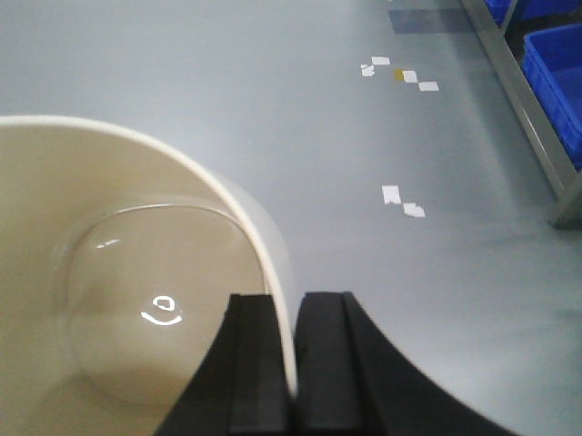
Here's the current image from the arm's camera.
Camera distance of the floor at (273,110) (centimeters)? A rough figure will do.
159

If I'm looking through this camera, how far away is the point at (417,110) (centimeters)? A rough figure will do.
157

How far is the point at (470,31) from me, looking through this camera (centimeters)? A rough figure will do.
189

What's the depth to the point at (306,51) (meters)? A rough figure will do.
1.84

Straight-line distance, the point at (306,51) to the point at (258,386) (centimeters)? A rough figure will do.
188

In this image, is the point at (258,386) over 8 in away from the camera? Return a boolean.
False

